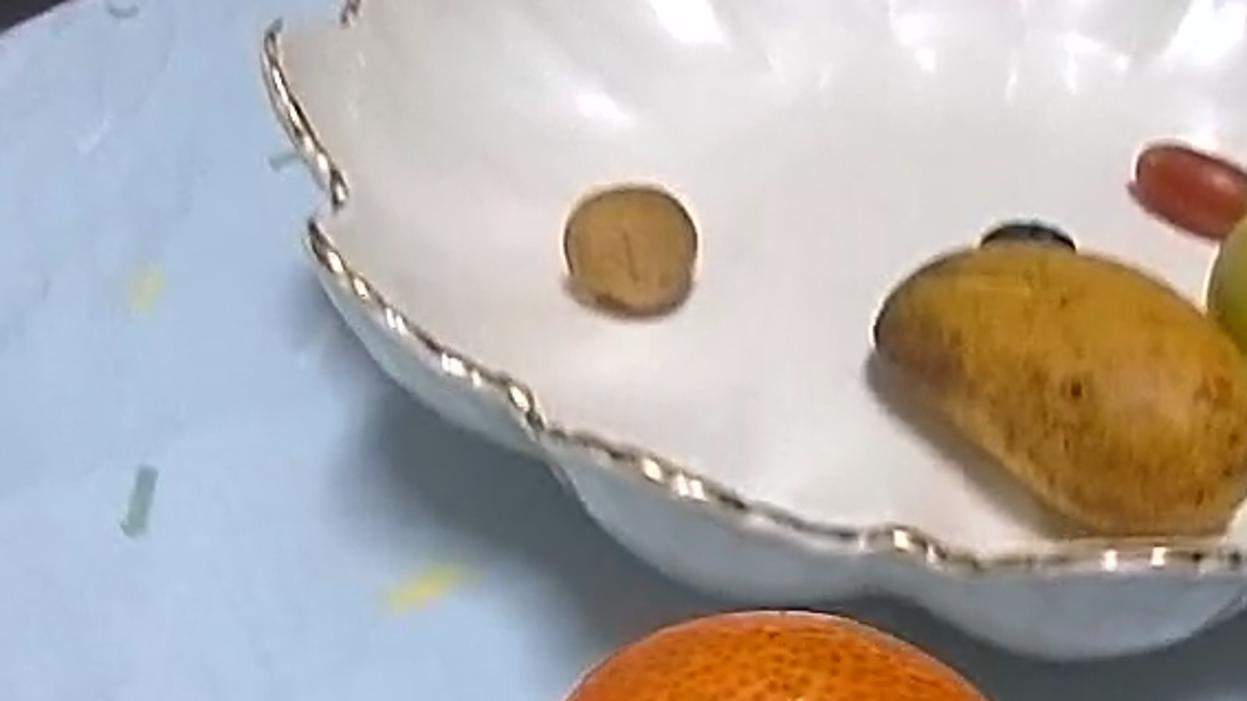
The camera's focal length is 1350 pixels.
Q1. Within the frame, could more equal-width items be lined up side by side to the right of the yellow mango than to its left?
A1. No

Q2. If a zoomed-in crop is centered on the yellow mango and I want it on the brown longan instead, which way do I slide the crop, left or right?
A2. Left

